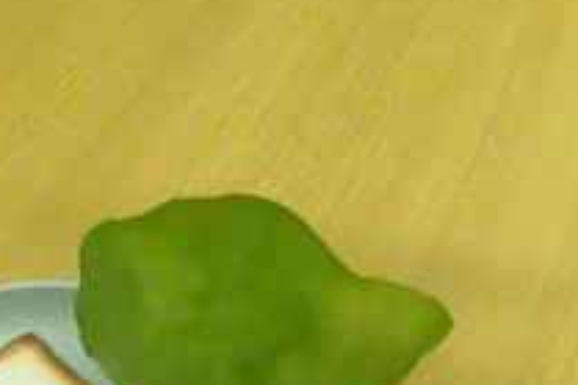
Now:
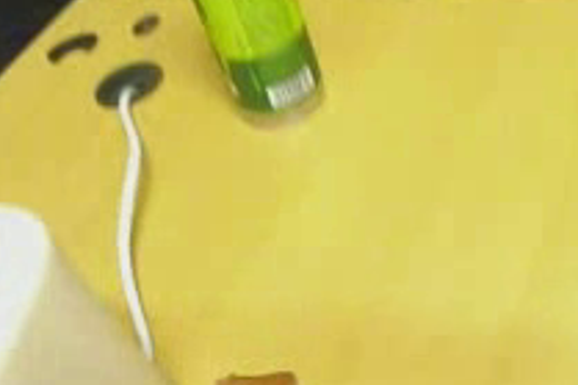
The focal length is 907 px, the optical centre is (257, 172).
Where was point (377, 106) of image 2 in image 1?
out of view
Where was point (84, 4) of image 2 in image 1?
out of view
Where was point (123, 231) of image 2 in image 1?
out of view
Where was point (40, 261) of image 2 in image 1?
out of view
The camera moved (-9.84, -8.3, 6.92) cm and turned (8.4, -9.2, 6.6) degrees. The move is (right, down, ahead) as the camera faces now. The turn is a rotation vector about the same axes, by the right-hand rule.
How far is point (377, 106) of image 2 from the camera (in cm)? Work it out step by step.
Match in image 1: out of view, so can't triangulate
Depth by eye ≈ 57.5 cm
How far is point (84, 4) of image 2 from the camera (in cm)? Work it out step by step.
Match in image 1: out of view, so can't triangulate
Depth by eye ≈ 84.4 cm
